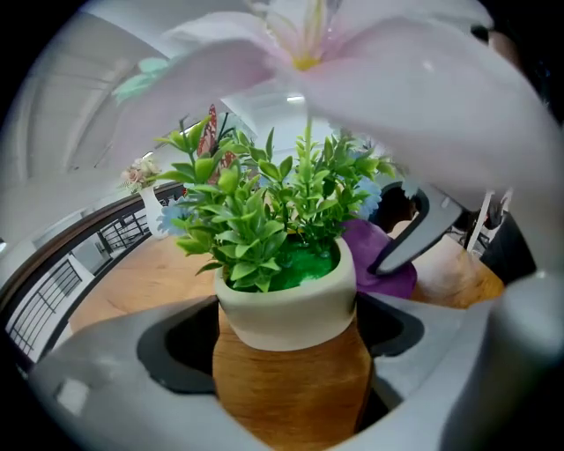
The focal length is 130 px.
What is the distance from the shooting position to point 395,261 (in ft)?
0.311

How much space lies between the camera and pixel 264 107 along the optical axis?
3801 mm

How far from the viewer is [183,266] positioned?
23.7cm

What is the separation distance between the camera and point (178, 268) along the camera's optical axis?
0.767 ft

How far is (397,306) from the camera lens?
6.8 cm

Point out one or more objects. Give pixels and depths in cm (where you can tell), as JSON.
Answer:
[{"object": "cream-rimmed brown pot", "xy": [286, 320]}, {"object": "cloth", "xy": [367, 246], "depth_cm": 10.8}]

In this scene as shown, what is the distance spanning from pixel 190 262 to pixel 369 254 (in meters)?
0.318

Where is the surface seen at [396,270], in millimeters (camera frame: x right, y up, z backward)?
(102, -39, -98)

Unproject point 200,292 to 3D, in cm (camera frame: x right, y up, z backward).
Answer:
(-13.0, -9.9, -17.4)

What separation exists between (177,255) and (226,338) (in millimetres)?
271

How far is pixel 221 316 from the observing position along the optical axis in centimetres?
14.0

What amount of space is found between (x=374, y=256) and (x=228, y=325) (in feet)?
0.563

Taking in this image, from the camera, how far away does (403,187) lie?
0.104 meters

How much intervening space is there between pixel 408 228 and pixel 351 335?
0.366ft

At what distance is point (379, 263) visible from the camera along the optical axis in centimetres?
10.3
